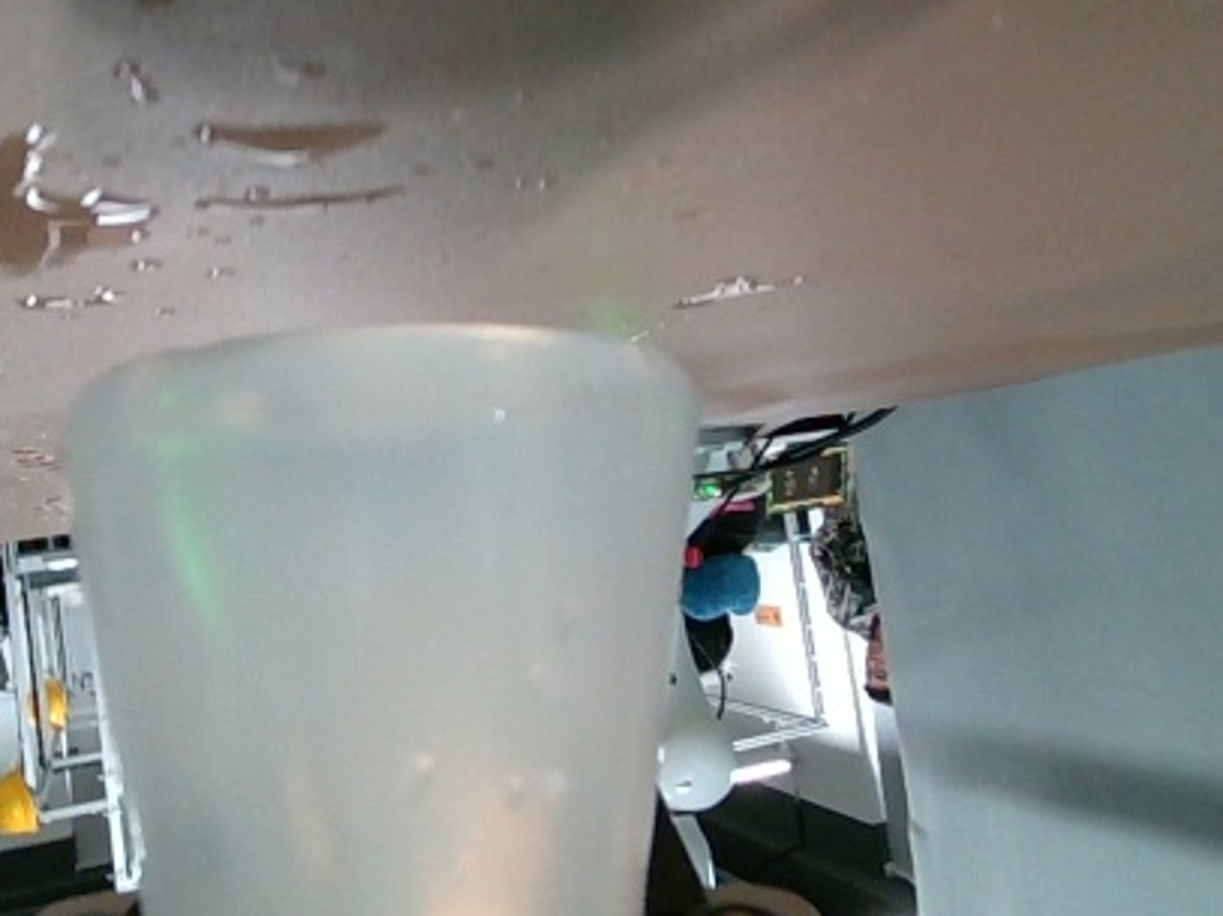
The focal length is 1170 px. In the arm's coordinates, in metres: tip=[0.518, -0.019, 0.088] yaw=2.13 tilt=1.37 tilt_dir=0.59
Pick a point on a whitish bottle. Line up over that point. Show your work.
Whitish bottle: pixel (377, 695)
Spot straight below the gripper: (367, 178)
Gap right in the picture ≈ 0.001 m
Gap up in the picture ≈ 0.060 m (measured in the arm's xy plane; from this camera angle, the point appears below the landing spot)
Picture right, in the arm's axes = (cos(yaw), sin(yaw)) = (cos(2.13), sin(2.13)) = (-0.531, 0.848)
Picture up, in the arm's axes = (-sin(yaw), cos(yaw)) = (-0.848, -0.531)
Move = gap right × picture right + gap up × picture up = 0.001 × (-0.531, 0.848) + 0.060 × (-0.848, -0.531) = (-0.051, -0.031) m
Target = tip + move = (0.518, -0.019) + (-0.051, -0.031) = (0.467, -0.050) m
Distance to move = √((-0.051)² + (-0.031)²) = 0.060 m
Lined up to begin with (within 0.02 m)? 0.060 ≥ 0.02, so no
